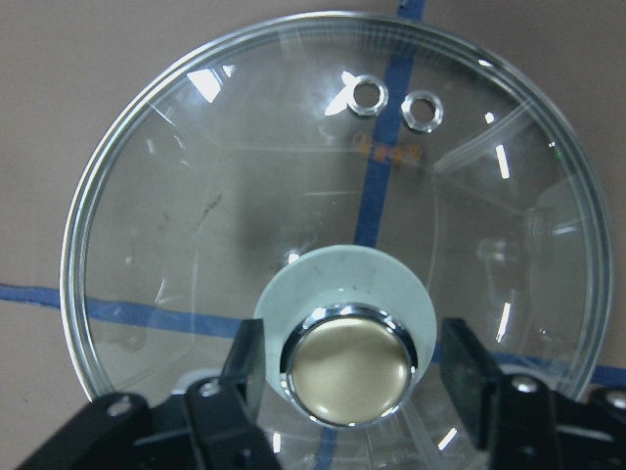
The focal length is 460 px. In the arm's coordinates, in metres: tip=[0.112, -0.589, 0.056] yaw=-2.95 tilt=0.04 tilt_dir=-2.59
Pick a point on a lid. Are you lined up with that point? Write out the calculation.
Lid: pixel (305, 132)
Where the gripper would land: (353, 344)
Error right in the picture ≈ -0.016 m
Error up in the picture ≈ 0.073 m
Picture right, in the arm's axes = (cos(yaw), sin(yaw)) = (cos(-2.95), sin(-2.95)) = (-0.982, -0.190)
Picture up, in the arm's axes = (-sin(yaw), cos(yaw)) = (0.190, -0.982)
Move = error right · picture right + error up · picture up = -0.016 · (-0.982, -0.190) + 0.073 · (0.190, -0.982) = (0.030, -0.069) m
New position = tip + move = (0.112, -0.589) + (0.030, -0.069) = (0.142, -0.658) m
Length of the move = √(0.030² + (-0.069)²) = 0.075 m
Lined up (within 0.02 m)? 0.075 ≥ 0.02, so no
